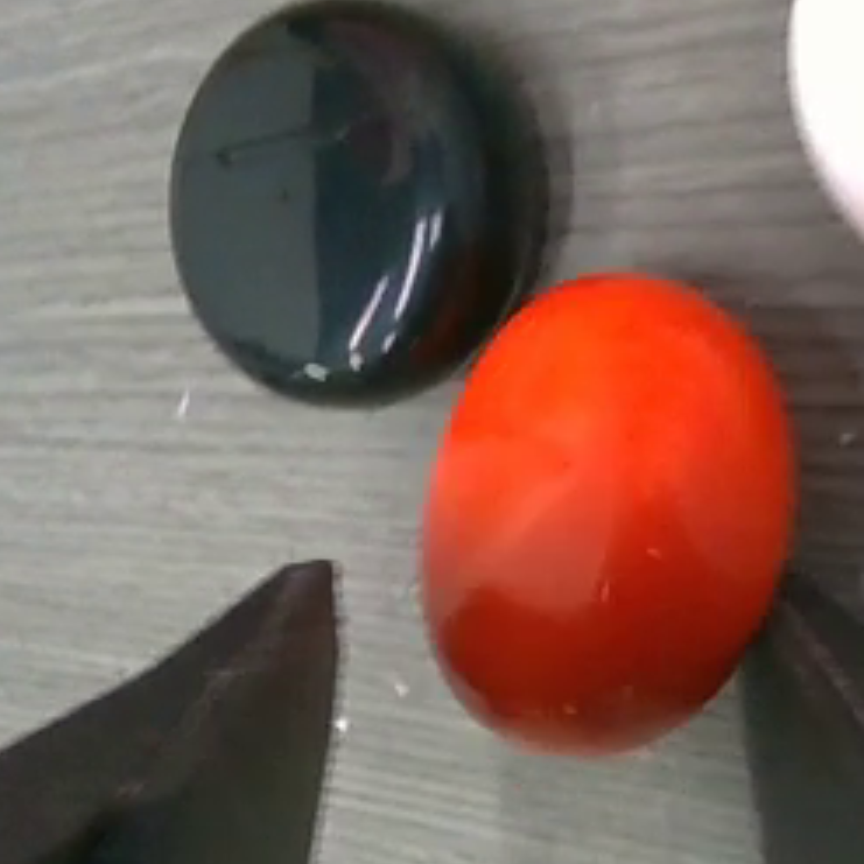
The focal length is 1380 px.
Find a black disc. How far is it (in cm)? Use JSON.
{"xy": [355, 173], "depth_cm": 15.3}
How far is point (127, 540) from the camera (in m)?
0.204
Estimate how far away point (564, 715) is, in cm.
12.7
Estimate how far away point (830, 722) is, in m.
0.100
